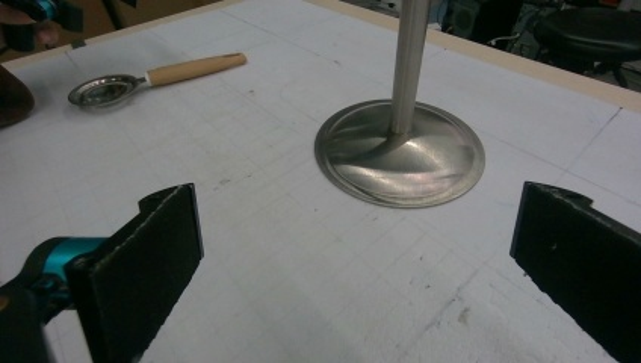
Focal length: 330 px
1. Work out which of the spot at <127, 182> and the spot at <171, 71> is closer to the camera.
spot at <127, 182>
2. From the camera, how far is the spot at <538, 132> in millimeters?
300
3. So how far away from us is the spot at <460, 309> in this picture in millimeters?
190
